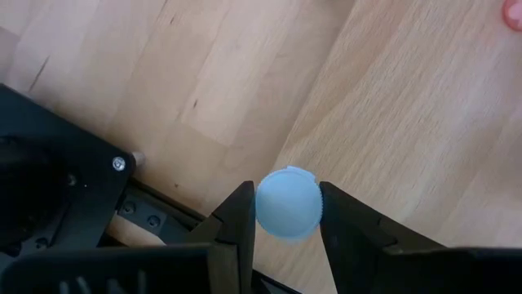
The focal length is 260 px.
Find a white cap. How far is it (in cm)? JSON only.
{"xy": [289, 197], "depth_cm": 10.3}
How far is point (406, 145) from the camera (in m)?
0.15
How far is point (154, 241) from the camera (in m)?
0.21
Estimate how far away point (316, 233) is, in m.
0.16
